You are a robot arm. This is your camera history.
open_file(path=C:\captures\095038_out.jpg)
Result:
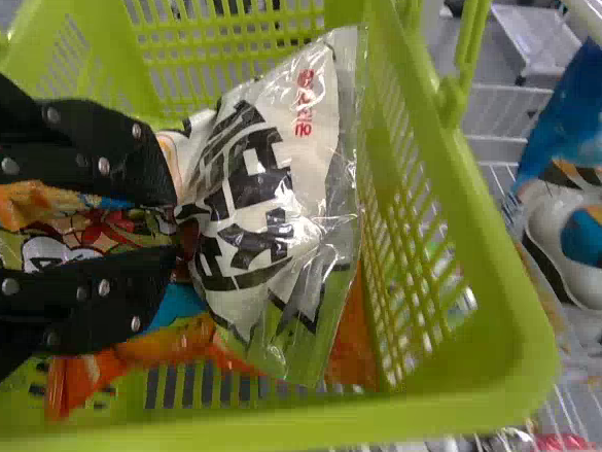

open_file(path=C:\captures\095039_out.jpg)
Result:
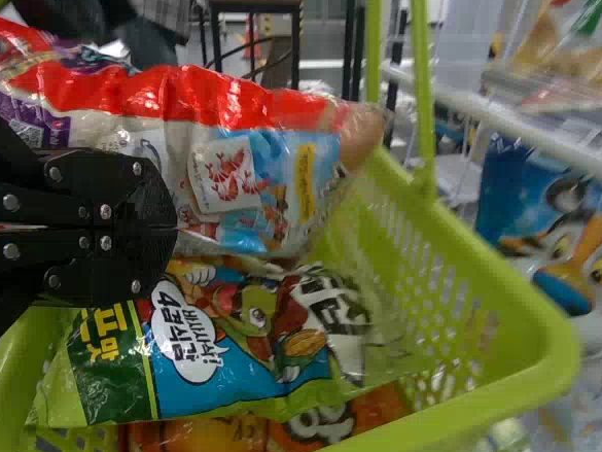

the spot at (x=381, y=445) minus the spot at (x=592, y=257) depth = -19.0 cm
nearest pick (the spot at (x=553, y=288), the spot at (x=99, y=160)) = the spot at (x=99, y=160)
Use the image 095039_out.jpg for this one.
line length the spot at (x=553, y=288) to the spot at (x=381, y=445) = 29.2 cm
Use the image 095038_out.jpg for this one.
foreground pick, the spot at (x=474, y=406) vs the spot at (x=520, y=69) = the spot at (x=474, y=406)
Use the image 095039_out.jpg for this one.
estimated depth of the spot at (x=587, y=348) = 32.1 cm
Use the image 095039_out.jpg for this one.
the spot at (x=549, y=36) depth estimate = 38.1 cm
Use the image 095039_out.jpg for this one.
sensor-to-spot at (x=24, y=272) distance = 11.0 cm
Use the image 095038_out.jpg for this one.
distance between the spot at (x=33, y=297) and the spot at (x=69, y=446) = 5.4 cm
